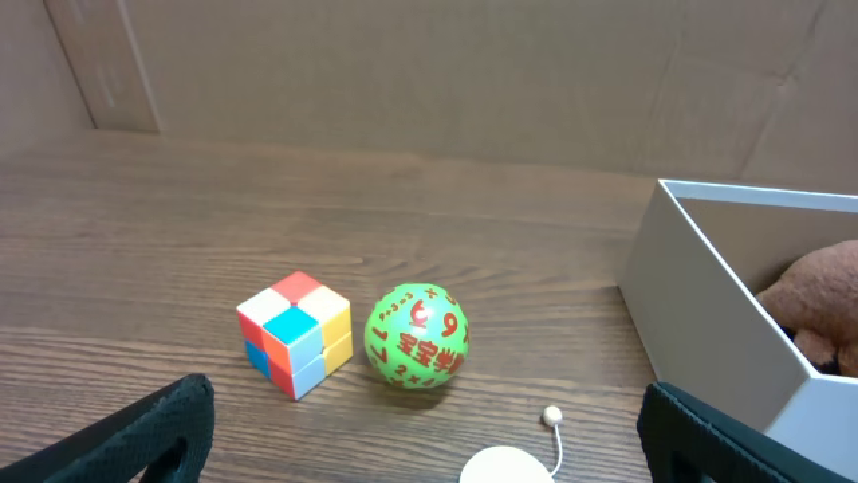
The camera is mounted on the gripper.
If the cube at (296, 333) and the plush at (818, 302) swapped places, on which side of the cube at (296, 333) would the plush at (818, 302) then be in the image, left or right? Left
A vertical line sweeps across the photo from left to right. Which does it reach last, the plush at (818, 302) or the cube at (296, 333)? The plush
